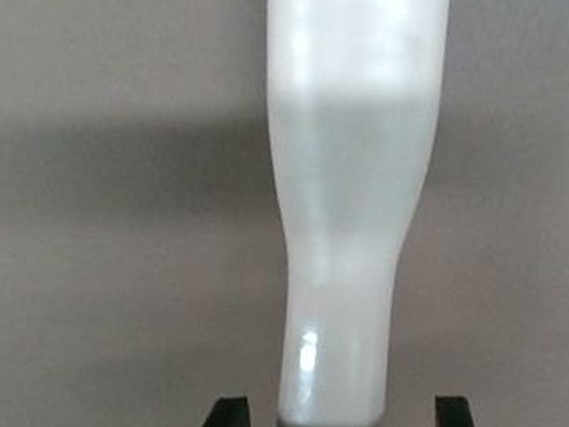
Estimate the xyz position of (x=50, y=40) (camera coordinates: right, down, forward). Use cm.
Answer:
(-6.5, -4.9, 20.2)

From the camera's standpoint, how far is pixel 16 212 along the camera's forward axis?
0.715 feet

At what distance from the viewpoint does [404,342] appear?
20.9 cm

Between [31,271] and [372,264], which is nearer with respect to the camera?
[372,264]

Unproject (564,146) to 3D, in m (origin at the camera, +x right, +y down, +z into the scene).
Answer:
(0.080, -0.019, 0.186)

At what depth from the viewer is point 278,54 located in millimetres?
155

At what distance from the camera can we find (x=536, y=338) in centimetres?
20.3

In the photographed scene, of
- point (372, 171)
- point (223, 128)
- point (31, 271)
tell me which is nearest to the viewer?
point (372, 171)

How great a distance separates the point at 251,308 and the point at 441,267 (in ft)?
0.193

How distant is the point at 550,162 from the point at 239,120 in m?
0.090

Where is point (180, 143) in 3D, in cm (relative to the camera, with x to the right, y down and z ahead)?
(-2.9, -2.0, 20.4)

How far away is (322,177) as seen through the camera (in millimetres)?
152

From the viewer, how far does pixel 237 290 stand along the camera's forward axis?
21.3cm

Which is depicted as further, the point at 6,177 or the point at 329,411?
the point at 6,177

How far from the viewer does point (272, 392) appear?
0.722 feet

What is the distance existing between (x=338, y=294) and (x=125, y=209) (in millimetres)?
84

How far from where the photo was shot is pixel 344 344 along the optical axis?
155mm

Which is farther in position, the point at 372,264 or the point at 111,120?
the point at 111,120

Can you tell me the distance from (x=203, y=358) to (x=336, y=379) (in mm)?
76

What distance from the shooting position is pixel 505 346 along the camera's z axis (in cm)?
20.5

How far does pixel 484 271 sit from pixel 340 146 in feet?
0.247

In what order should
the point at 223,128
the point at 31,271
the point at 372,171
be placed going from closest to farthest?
the point at 372,171 → the point at 223,128 → the point at 31,271

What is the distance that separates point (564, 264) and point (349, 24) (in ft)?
0.335
